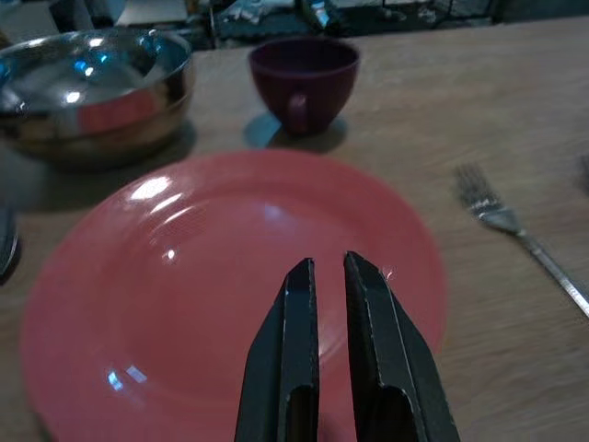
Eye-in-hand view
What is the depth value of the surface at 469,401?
Estimated at 16.9 cm.
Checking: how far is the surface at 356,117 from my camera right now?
Maybe 38.0 cm.
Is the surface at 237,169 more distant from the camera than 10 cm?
Yes
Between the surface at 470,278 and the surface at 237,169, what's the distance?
Roughly 17.0 cm in a straight line.
